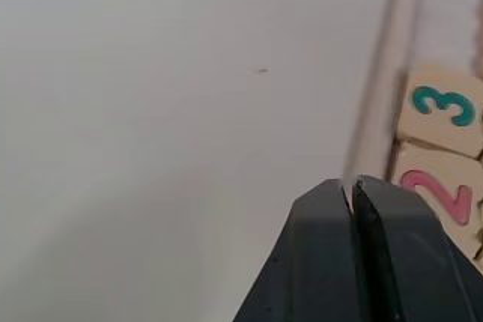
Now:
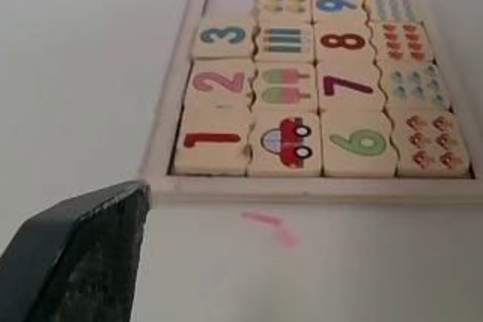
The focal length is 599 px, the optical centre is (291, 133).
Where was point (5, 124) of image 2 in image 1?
[118, 178]
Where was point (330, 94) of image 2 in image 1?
out of view
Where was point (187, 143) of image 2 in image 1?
hidden
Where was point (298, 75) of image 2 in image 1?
out of view
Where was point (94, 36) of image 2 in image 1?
[259, 44]
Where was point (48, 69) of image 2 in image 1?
[191, 88]
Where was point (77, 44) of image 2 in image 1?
[235, 51]
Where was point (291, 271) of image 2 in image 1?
out of view
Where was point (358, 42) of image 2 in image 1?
out of view
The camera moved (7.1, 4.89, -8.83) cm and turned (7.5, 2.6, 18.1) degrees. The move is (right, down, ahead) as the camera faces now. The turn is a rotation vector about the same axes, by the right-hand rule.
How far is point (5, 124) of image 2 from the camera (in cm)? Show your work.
In image 1: (118, 178)
Lens distortion: small
Corrected for the turn = (118, 178) rotated by (-7.5, -2.6, -18.1) degrees = (120, 316)
Parallax in y = 316 − 124 = 192 px
Pixels from centre = 316 − 133 = 183 px
Depth = (focal length × move down − pixels from centre × move ahead) / parallax = (599 × 4.89 − 183 × (-8.83)) / 192 = (2929.11 − (-1615.89)) / 192 = 4545 / 192 = 23.7 cm
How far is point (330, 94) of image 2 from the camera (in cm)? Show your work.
In image 1: out of view, so can't triangulate
Estimated depth ≈ 25.3 cm
